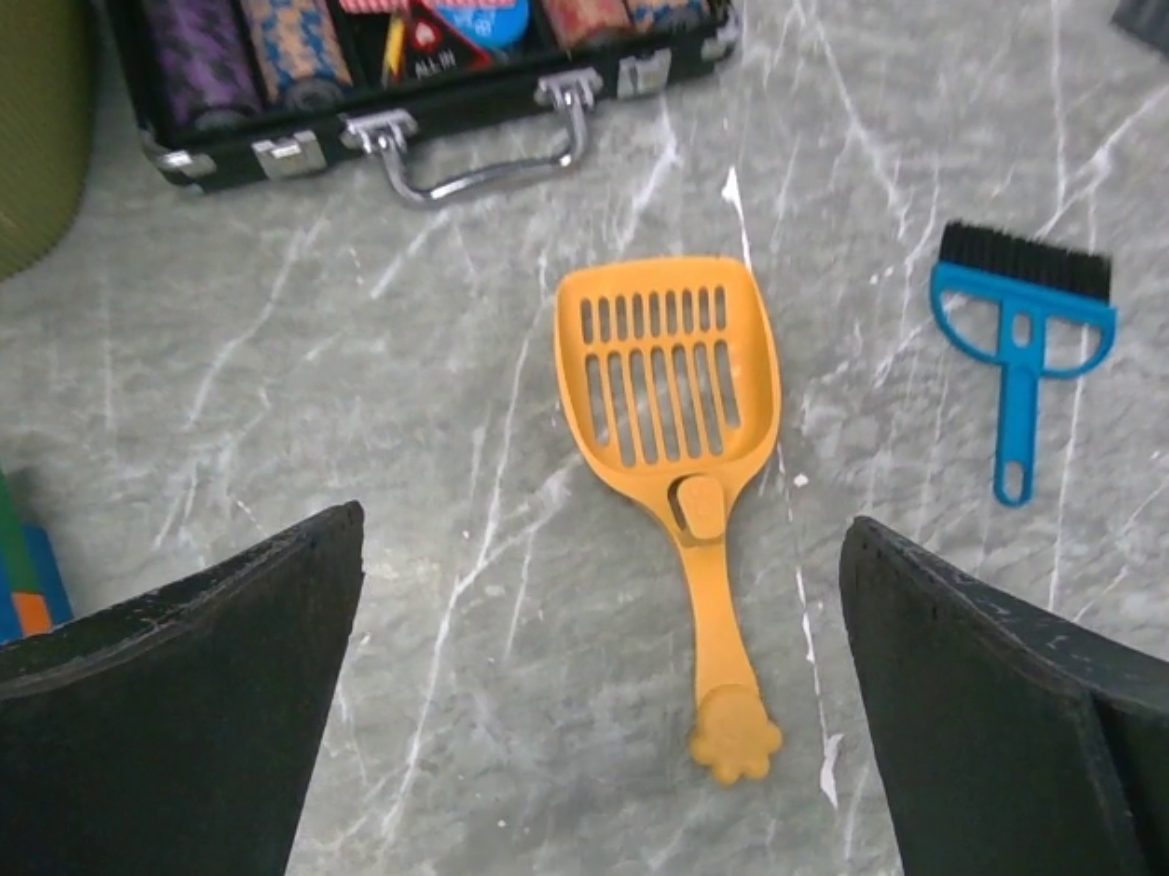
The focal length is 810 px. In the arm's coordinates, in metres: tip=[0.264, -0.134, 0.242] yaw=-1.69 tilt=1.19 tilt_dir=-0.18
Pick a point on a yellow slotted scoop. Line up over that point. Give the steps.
Yellow slotted scoop: pixel (668, 371)
Spot straight below the gripper: (539, 618)
Offset right in the picture ~ 0.057 m
Offset up in the picture ~ 0.120 m
Picture right, in the arm's axes = (cos(yaw), sin(yaw)) = (cos(-1.69), sin(-1.69)) = (-0.119, -0.993)
Picture up, in the arm's axes = (-sin(yaw), cos(yaw)) = (0.993, -0.119)
Move = offset right * picture right + offset up * picture up = 0.057 * (-0.119, -0.993) + 0.120 * (0.993, -0.119) = (0.112, -0.071) m
New position = tip + move = (0.264, -0.134) + (0.112, -0.071) = (0.376, -0.205) m
Length of the move = sqrt(0.112**2 + (-0.071)**2) = 0.133 m
Lined up before moving (within 0.02 m)? 0.133 >= 0.02, so no
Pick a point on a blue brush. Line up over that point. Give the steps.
Blue brush: pixel (1046, 280)
Spot straight below the gripper: (539, 618)
Offset right in the picture ~ 0.271 m
Offset up in the picture ~ 0.189 m
Picture right, in the arm's axes = (cos(yaw), sin(yaw)) = (cos(-1.69), sin(-1.69)) = (-0.119, -0.993)
Picture up, in the arm's axes = (-sin(yaw), cos(yaw)) = (0.993, -0.119)
Move = offset right * picture right + offset up * picture up = 0.271 * (-0.119, -0.993) + 0.189 * (0.993, -0.119) = (0.155, -0.292) m
New position = tip + move = (0.264, -0.134) + (0.155, -0.292) = (0.419, -0.426) m
Length of the move = sqrt(0.155**2 + (-0.292)**2) = 0.331 m
Lined up before moving (within 0.02 m)? 0.331 >= 0.02, so no
